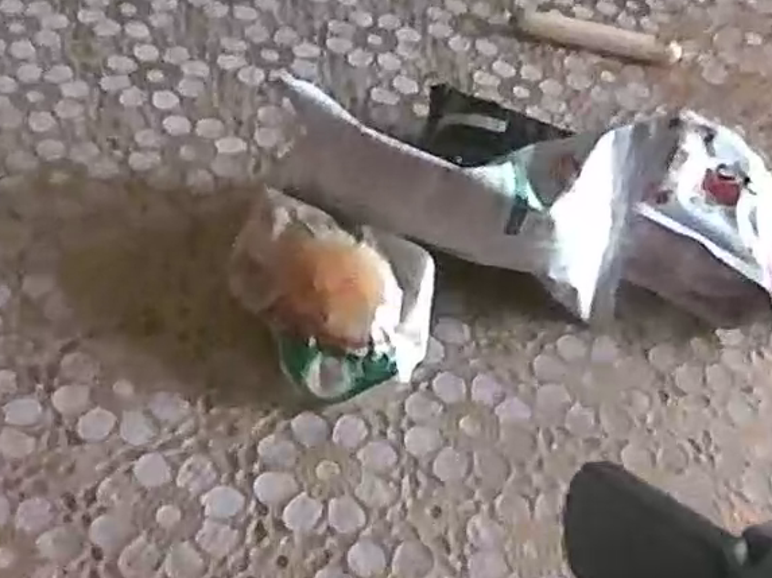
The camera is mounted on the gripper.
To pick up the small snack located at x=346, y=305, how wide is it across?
Around 6.5 centimetres.

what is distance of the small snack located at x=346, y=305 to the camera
Around 29.5 centimetres.

